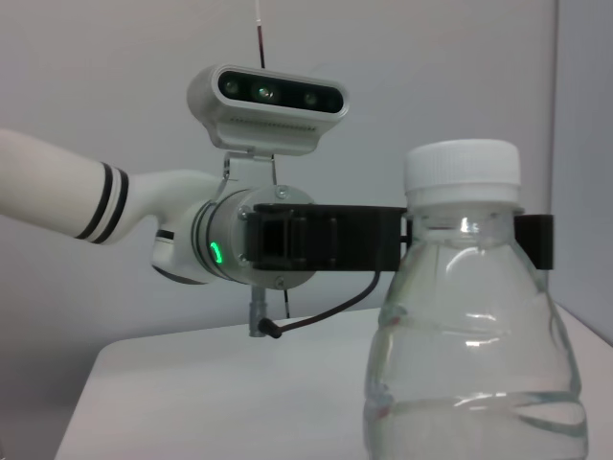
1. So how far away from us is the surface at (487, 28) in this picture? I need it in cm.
Roughly 68.1 cm.
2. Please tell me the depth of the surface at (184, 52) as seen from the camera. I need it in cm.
It's about 64.9 cm away.
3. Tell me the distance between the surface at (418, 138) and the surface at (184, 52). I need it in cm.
29.4 cm
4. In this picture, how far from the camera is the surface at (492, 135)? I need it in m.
Maybe 0.725 m.
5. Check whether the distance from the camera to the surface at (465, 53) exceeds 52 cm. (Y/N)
Y
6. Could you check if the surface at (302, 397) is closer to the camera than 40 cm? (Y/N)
N
